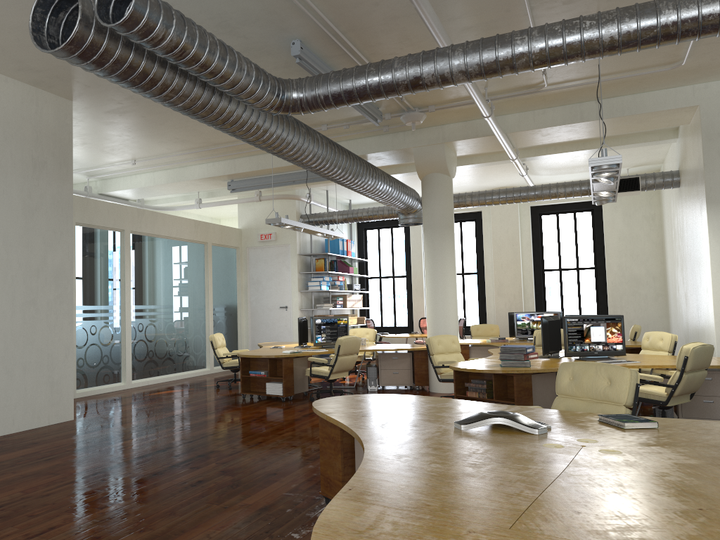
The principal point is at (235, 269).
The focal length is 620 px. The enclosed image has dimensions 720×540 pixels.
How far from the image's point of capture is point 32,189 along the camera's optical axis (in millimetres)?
8097

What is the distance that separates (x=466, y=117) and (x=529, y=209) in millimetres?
7176

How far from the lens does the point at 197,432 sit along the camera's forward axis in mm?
7445

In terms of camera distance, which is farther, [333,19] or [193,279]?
[193,279]

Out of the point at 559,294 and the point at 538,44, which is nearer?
the point at 538,44

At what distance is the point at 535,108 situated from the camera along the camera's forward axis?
9.54 meters

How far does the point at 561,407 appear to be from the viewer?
15.4ft

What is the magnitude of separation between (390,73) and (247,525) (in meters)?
3.95

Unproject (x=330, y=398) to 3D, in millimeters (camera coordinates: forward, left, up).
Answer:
(4961, -753, -1021)

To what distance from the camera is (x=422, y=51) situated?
5476 mm

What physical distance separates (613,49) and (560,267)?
40.4ft

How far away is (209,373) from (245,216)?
164 inches

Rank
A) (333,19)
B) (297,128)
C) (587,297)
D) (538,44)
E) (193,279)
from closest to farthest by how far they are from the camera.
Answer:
1. (538,44)
2. (333,19)
3. (297,128)
4. (193,279)
5. (587,297)

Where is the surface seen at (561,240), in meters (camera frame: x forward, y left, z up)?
(22.26, -11.64, 1.07)

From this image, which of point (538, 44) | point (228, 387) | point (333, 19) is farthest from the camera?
point (228, 387)

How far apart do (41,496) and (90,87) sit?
5.38 m

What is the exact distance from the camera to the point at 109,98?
8.73m

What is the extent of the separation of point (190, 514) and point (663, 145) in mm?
12121

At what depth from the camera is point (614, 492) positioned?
236 cm

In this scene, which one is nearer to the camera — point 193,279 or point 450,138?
point 450,138

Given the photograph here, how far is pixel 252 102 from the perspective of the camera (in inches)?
228

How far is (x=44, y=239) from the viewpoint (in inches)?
324

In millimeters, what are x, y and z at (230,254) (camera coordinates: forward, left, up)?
(15517, 129, 394)
